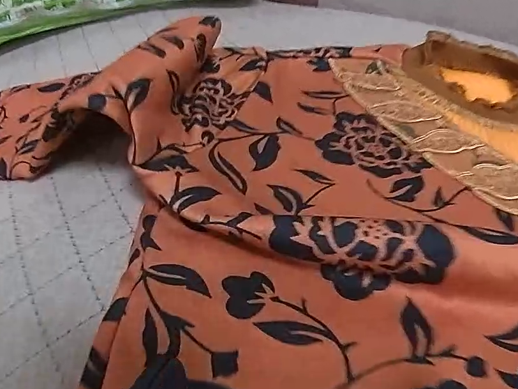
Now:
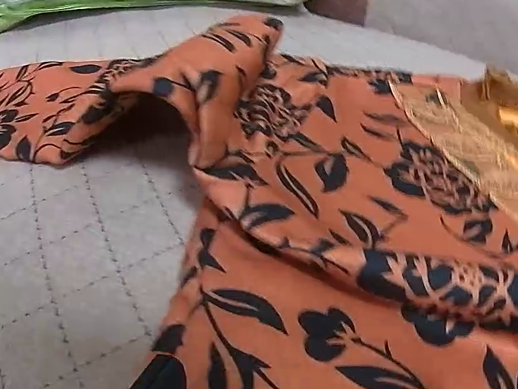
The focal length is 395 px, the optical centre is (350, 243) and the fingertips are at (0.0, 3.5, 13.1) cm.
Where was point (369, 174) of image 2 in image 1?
[300, 148]
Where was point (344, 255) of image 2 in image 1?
[257, 223]
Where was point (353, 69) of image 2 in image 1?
[292, 52]
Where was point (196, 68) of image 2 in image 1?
[126, 80]
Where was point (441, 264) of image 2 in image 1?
[345, 223]
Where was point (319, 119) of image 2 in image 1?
[256, 104]
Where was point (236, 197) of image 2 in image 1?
[168, 185]
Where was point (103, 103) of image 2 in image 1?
[53, 122]
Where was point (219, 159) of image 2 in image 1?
[152, 155]
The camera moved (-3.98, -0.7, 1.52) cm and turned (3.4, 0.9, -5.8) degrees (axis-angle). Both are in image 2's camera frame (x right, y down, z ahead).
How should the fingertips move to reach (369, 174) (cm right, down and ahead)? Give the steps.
Match in image 1: (300, 148)
Lens distortion: small
With the camera's turn undone = (300, 148) rotated by (-3.4, -0.9, 5.8) degrees = (303, 167)
Shift in x = 303 - 369 = -66 px
Pixels from centre = 303 - 350 = -47 px
Depth = (focal length * move right - pixels from centre * move ahead) / shift = (395 * (-3.98) - (-47) * 1.52) / (-66) = (-1572.1 - (-71.44)) / (-66) = -1500.66 / (-66) = 22.7 cm
Right of the camera = (x - centre x) * depth / focal length = (369 - 350) * 22.7 / 395 = 1.1 cm
Down from the camera = (y - centre y) * depth / focal length = (174 - 243) * 22.7 / 395 = -4.0 cm
Offset = (right, down, depth) - fingertips = (1.1, -4.0, 22.7) - (0.0, 3.5, 13.1) = (1.1, -7.5, 9.6) cm
Would the fingertips close on that exact spot? no
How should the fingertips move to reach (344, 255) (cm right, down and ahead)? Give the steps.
Match in image 1: (257, 223)
Lens distortion: small
With the camera's turn undone = (257, 223) rotated by (-3.4, -0.9, 5.8) degrees = (252, 237)
Shift in x = 252 - 344 = -92 px
Pixels from centre = 252 - 350 = -98 px
Depth = (focal length * move right - pixels from centre * move ahead) / shift = (395 * (-3.98) - (-98) * 1.52) / (-92) = (-1572.1 - (-148.96)) / (-92) = -1423.14 / (-92) = 15.5 cm
Right of the camera = (x - centre x) * depth / focal length = (344 - 350) * 15.5 / 395 = -0.2 cm
Down from the camera = (y - centre y) * depth / focal length = (255 - 243) * 15.5 / 395 = 0.5 cm
Offset = (right, down, depth) - fingertips = (-0.2, 0.5, 15.5) - (0.0, 3.5, 13.1) = (-0.2, -3.0, 2.4) cm
Would the fingertips close on that exact spot? no
